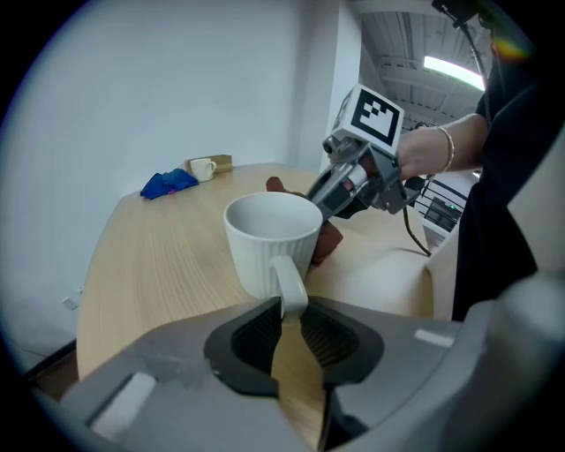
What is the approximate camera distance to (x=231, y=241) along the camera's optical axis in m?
0.12

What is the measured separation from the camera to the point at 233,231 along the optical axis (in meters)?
0.11

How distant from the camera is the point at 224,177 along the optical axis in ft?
1.87

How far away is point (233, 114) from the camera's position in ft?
2.02

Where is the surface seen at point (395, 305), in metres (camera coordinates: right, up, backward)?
(0.152, -0.108, -0.137)

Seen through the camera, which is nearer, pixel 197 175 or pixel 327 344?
pixel 327 344

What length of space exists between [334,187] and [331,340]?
13.8cm

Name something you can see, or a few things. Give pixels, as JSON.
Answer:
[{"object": "plain white wall", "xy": [176, 80]}]

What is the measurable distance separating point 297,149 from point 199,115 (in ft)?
2.77

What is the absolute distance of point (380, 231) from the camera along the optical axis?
28.7cm

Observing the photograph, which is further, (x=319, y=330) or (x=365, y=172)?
(x=365, y=172)

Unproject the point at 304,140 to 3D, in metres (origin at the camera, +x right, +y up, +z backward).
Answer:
(0.173, 0.785, -1.073)

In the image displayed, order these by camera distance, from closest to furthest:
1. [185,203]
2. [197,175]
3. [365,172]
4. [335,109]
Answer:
[365,172] → [185,203] → [197,175] → [335,109]

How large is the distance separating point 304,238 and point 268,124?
1.03 metres

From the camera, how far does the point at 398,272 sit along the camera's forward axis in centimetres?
18.6

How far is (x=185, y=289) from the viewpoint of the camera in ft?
0.47

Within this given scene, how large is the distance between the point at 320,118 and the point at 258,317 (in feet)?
4.26

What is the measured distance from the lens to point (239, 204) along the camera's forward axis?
0.15 meters
